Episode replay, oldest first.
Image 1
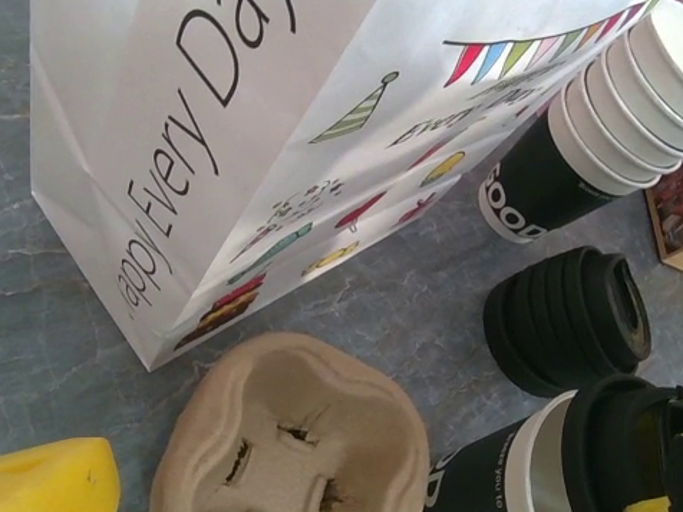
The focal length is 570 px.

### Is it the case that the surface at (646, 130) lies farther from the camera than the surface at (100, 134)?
yes

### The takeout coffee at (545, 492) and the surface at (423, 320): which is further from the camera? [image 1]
the surface at (423, 320)

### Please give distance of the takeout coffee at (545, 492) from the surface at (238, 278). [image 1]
0.143 meters

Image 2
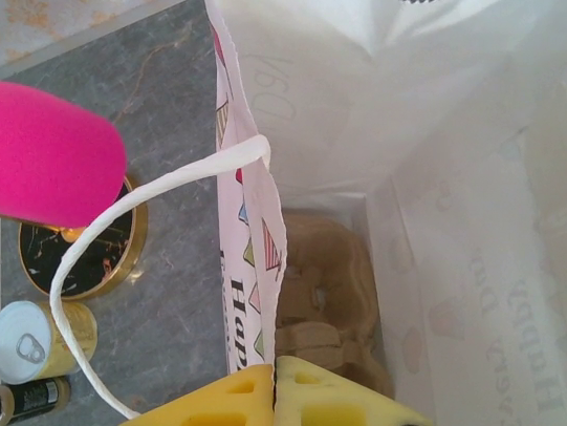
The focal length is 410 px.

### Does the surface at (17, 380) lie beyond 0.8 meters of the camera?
no

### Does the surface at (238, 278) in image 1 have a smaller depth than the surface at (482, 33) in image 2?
no

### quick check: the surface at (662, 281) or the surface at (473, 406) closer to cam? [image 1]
the surface at (473, 406)

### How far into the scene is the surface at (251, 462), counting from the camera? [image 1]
0.258 meters

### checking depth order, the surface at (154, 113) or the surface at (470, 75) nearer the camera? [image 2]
the surface at (470, 75)

